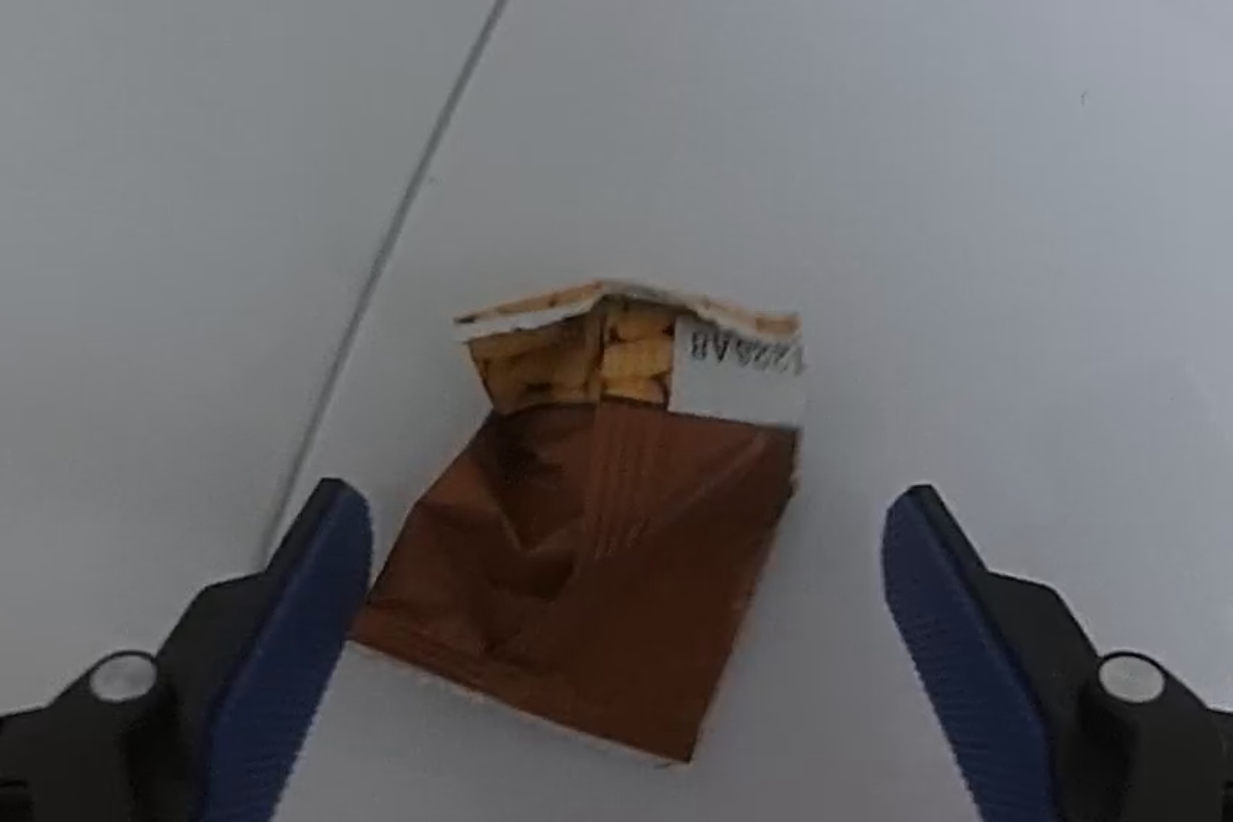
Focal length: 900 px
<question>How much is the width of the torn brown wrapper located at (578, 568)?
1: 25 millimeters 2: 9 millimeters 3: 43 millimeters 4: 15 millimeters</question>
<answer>3: 43 millimeters</answer>
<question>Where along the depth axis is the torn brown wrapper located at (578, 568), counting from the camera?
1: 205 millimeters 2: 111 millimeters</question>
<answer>2: 111 millimeters</answer>
